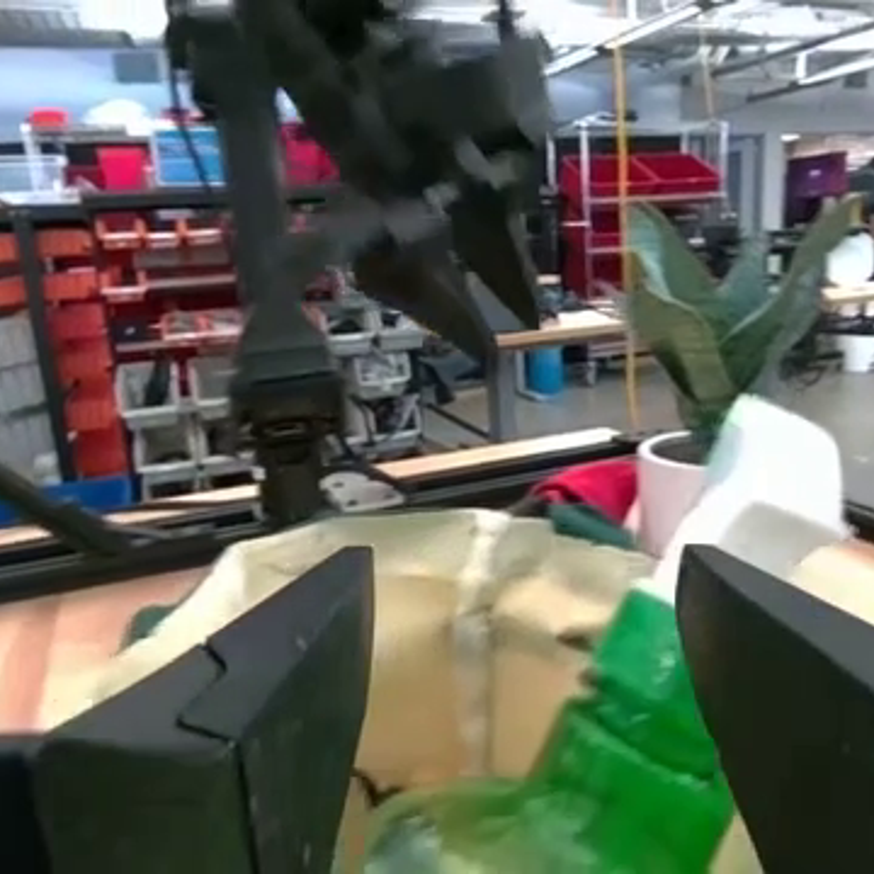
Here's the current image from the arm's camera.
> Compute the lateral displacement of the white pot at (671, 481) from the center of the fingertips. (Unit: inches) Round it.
5 in right.
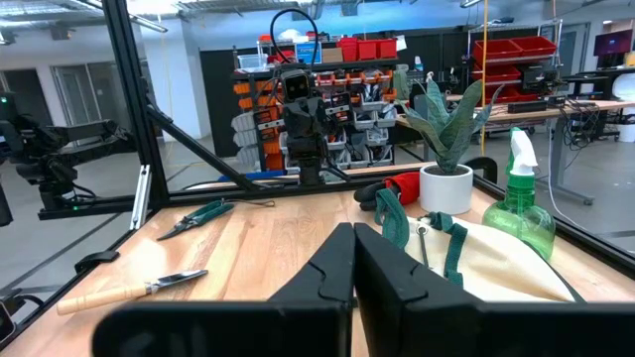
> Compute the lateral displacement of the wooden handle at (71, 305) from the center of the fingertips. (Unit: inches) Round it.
12 in left.
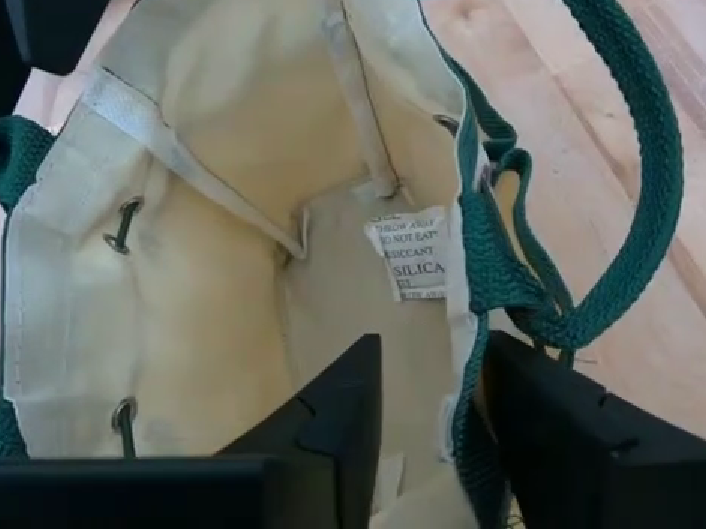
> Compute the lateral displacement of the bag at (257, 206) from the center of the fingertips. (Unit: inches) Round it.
3 in left.
